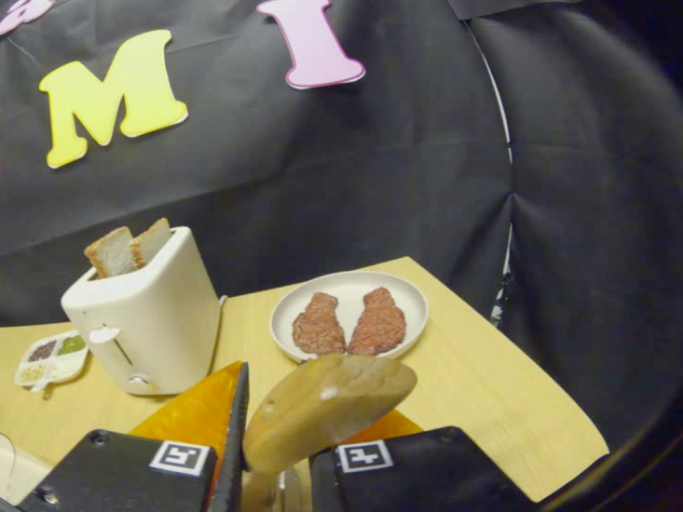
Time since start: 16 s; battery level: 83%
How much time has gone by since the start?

16 seconds have gone by since the start.

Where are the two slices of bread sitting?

The two slices of bread are sticking out of the top of the white toaster.

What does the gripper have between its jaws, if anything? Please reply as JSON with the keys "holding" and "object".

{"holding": true, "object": "wooden item with a rounded end"}

How far off is pixel 200,198 from whoever took this picture, in centimeters? Just the number.

52.0

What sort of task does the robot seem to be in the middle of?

Preparing or serving food

What is the distance between the camera and pixel 120,262, in centimeters? Just the number.

28.4

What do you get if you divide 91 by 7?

13

In this picture, how far from the camera is the spot at 327,409, in centimeters? Just the number.

6.3

